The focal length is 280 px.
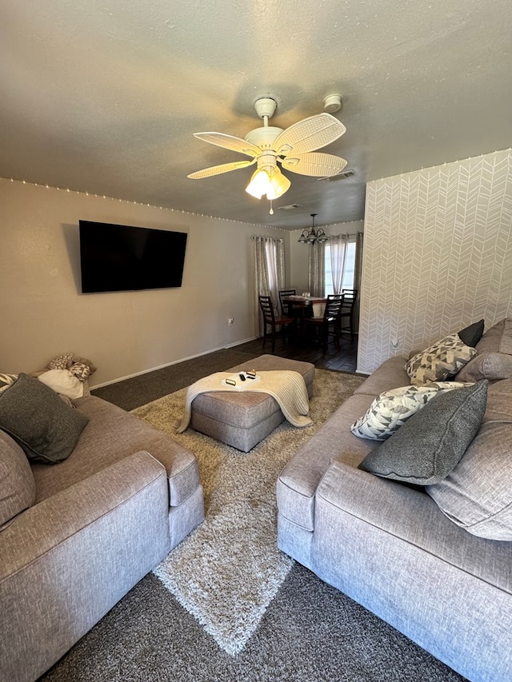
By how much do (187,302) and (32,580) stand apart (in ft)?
12.9

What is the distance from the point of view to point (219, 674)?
97 centimetres

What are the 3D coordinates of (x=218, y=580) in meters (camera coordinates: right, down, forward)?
(-0.17, 1.10, 1.27)

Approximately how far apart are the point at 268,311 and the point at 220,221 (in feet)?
6.49

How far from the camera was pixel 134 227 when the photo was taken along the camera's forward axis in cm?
341

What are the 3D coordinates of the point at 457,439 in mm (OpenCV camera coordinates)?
(649, 317, 890)

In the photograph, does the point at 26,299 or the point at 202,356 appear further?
the point at 202,356

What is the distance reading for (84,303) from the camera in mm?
3377

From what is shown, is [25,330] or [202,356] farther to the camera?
[202,356]

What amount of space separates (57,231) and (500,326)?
440 cm

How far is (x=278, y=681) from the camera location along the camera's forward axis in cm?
95

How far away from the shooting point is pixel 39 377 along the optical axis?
2.73 metres

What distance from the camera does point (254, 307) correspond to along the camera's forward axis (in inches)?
227

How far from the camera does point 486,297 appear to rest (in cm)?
289

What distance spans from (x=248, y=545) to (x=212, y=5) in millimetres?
2396

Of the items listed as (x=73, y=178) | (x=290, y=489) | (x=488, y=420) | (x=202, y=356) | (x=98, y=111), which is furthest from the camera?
(x=202, y=356)

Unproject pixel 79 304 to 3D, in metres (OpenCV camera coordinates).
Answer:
(-2.13, -0.44, 3.34)

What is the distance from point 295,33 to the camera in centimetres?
121

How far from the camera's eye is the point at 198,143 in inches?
84.7

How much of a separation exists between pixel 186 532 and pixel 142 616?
35cm

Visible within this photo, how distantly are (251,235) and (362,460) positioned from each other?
502 cm

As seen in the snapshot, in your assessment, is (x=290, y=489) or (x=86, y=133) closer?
(x=290, y=489)

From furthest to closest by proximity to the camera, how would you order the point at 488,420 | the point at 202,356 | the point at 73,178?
the point at 202,356, the point at 73,178, the point at 488,420
